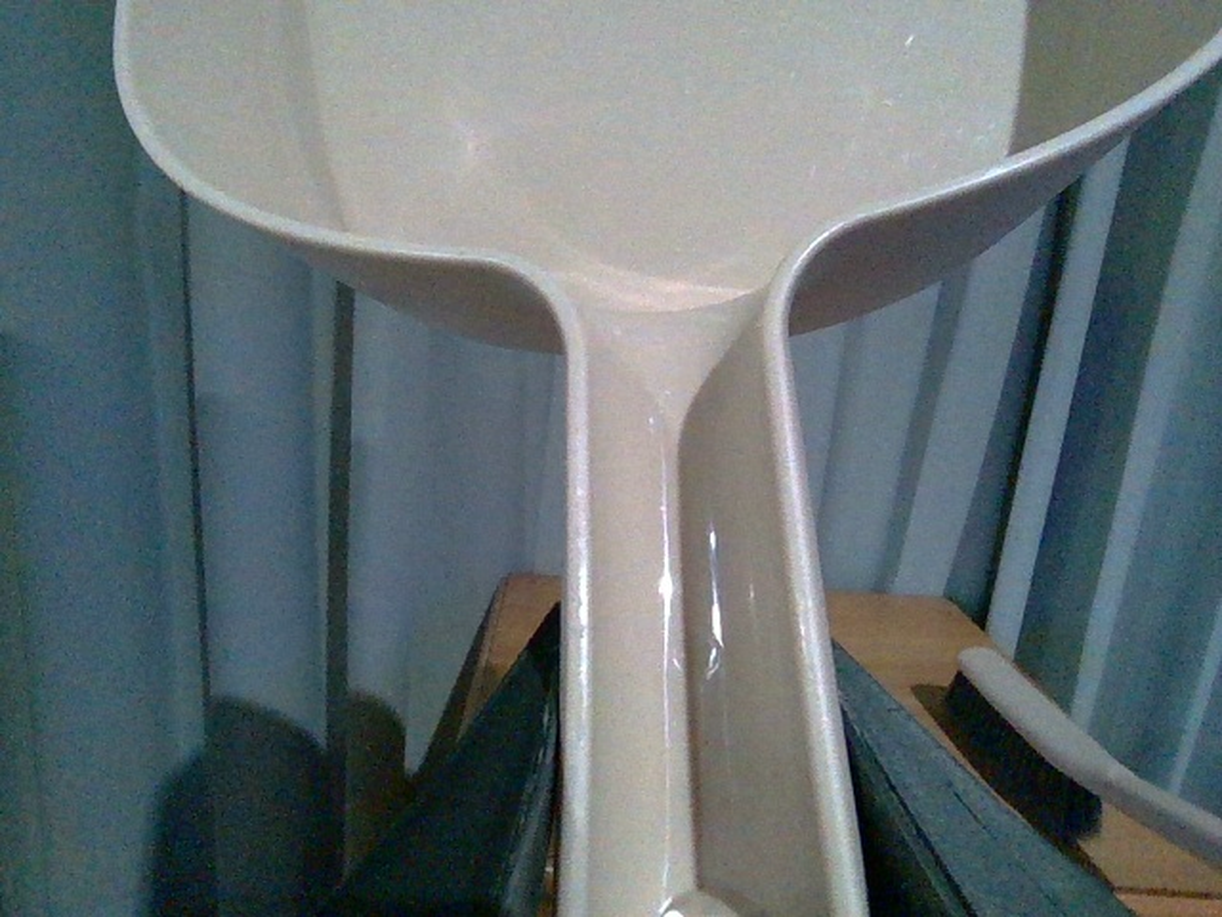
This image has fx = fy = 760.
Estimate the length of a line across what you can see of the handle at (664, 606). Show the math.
Actual span ≈ 2.6 cm
Edge pixels: (565, 607), (821, 605)
Span in the image = √((821 - 565)² + (607 - 605)²) = 256 px
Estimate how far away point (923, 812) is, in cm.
6.7
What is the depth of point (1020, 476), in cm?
75.7
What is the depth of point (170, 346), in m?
0.668
